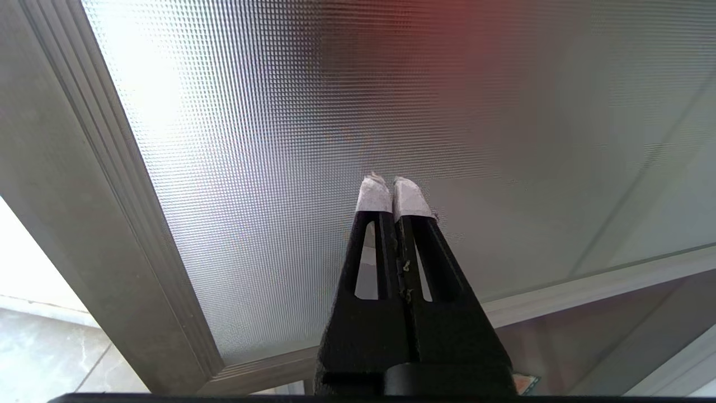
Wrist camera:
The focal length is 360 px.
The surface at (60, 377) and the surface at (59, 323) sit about 20 cm from each other.
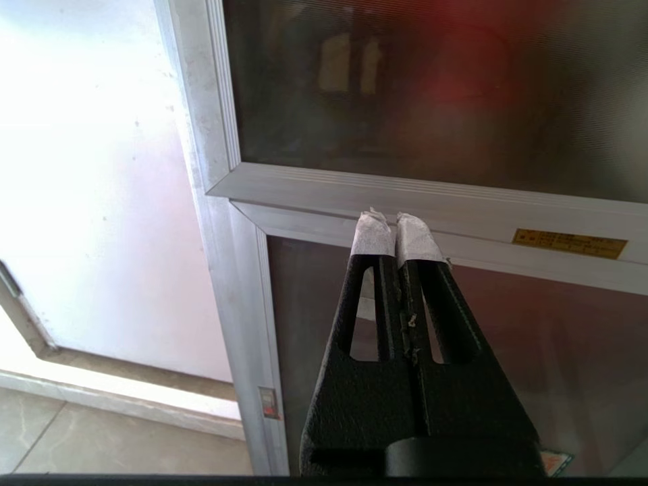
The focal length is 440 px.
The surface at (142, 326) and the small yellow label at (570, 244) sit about 91 cm from each other.
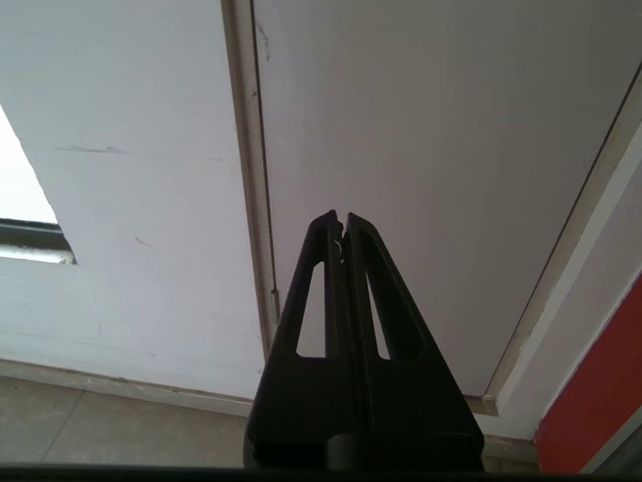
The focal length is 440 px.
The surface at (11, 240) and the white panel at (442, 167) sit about 92 cm from each other.
